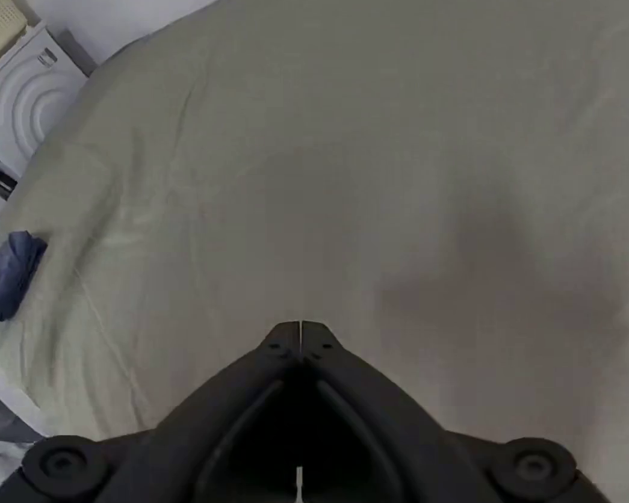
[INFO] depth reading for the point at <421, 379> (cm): 19
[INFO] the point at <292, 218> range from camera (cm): 28
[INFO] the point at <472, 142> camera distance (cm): 24
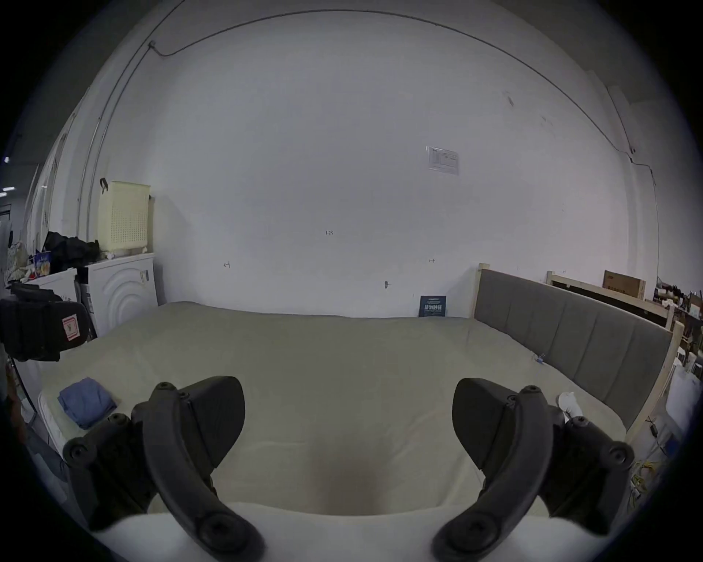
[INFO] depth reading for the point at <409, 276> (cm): 119
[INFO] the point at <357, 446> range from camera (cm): 35
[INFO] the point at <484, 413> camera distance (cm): 7
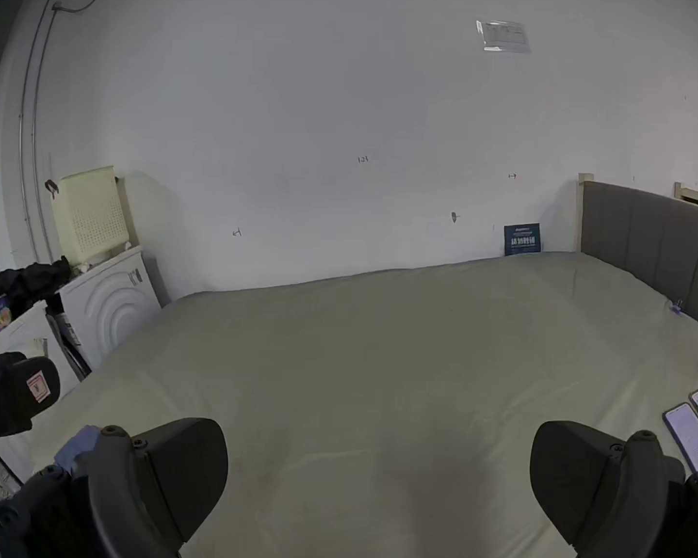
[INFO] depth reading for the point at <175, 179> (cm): 119
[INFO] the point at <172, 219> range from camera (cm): 128
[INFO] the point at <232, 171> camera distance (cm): 114
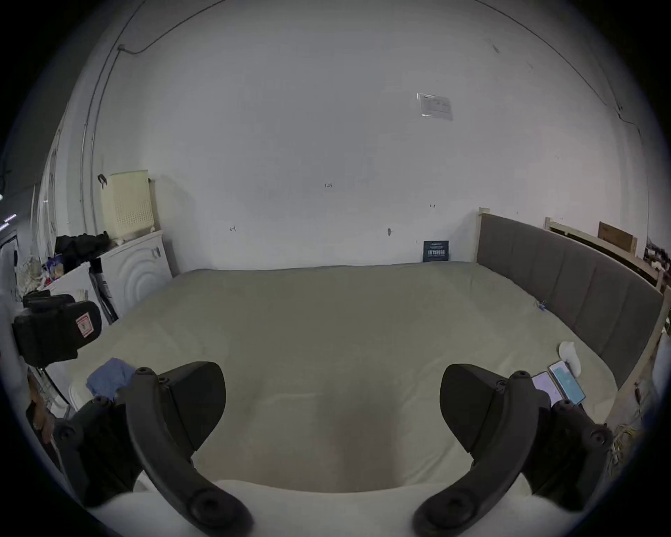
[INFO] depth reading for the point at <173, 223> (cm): 116
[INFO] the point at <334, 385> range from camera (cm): 41
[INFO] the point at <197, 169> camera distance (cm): 102
